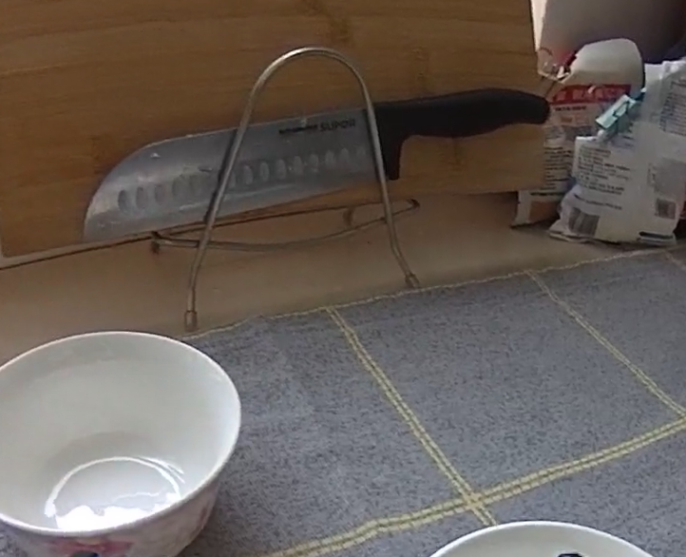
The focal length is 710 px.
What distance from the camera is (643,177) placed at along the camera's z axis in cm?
51.6

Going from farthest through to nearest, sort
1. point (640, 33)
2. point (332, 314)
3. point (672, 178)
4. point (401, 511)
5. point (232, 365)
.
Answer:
1. point (640, 33)
2. point (672, 178)
3. point (332, 314)
4. point (232, 365)
5. point (401, 511)

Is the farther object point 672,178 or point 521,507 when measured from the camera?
point 672,178

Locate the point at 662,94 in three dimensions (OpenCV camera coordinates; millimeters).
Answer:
(244, -149, 496)

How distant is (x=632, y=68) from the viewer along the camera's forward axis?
0.54 meters

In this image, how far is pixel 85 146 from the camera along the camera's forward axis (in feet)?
1.18

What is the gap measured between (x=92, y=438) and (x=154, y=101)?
0.18 meters

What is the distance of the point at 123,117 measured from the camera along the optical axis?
0.37 meters

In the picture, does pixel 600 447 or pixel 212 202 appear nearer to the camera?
pixel 600 447

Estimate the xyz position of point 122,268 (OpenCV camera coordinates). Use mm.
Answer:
(-146, -9, 455)

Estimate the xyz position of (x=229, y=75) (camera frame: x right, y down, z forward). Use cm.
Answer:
(-6.3, -11.6, 38.7)

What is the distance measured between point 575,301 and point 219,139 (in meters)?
0.25

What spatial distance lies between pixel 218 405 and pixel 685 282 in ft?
1.27

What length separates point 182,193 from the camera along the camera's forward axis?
0.38m

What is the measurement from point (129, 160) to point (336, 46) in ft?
0.47

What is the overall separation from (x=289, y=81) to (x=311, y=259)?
0.13 metres

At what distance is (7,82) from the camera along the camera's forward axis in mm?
338

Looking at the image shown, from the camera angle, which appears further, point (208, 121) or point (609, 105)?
point (609, 105)

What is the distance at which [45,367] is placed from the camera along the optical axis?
28.3cm

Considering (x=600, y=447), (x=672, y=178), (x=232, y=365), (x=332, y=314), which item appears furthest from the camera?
(x=672, y=178)

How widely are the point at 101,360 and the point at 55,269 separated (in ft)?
0.61

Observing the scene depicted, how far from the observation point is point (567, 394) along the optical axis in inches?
14.59

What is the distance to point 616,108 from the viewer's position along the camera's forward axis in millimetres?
494
